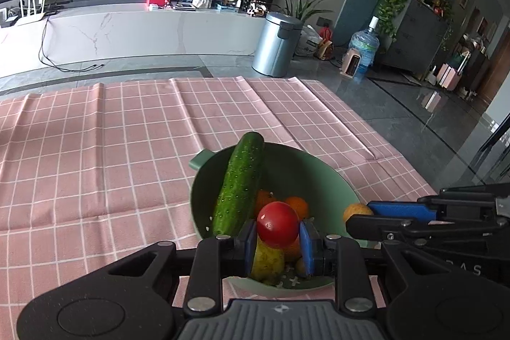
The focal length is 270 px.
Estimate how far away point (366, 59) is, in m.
2.343
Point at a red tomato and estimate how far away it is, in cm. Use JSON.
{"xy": [278, 224], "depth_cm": 14.3}
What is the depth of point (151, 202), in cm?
31.3
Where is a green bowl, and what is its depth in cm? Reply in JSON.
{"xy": [326, 181], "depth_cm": 35.0}
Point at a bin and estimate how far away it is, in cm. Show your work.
Pixel: (276, 45)
Endpoints: (258, 40), (295, 51)
Size in the image = sqrt((295 - 258)**2 + (51 - 40)**2) = 39 px
True size ~ 24.6 cm
Depth = focal length * true size / size in the image = 270 * 24.6 / 39 = 170.3 cm
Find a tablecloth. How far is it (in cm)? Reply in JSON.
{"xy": [100, 156], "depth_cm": 33.4}
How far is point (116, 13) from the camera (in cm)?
116.3
